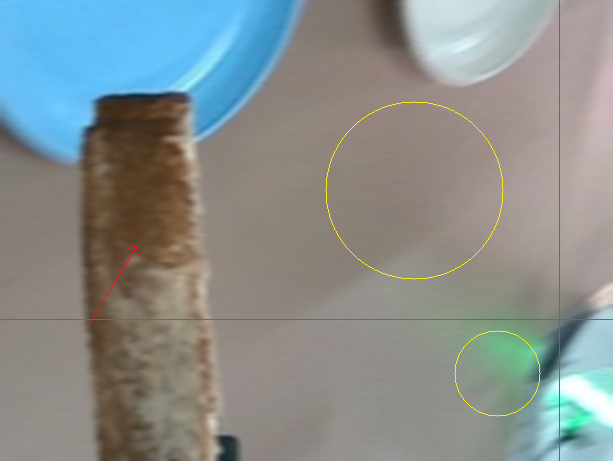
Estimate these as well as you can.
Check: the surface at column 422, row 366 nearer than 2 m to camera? yes
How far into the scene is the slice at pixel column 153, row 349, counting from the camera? about 0.125 m
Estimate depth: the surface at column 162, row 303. about 0.126 m
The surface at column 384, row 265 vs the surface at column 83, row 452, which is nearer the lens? the surface at column 83, row 452
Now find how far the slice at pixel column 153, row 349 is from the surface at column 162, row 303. about 0.006 m
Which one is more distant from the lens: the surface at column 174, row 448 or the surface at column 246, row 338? the surface at column 246, row 338
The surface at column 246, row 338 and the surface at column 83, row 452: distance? about 0.134 m
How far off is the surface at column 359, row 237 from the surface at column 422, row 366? about 0.208 m
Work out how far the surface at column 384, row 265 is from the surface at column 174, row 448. about 0.601 m
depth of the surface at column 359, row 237 about 0.679 m
